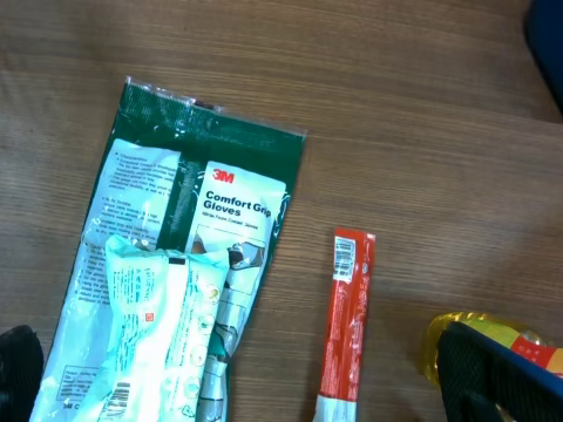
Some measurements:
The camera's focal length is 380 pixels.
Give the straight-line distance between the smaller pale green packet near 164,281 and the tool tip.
14.9 centimeters
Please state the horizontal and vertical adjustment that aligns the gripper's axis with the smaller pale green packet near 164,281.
4.7 centimeters to the left, then 7.1 centimeters down
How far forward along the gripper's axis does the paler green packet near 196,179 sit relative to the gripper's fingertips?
18.3 centimeters
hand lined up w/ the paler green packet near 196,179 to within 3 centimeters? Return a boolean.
False
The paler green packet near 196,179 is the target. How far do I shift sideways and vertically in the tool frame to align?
3.1 centimeters to the left, then 2.7 centimeters down
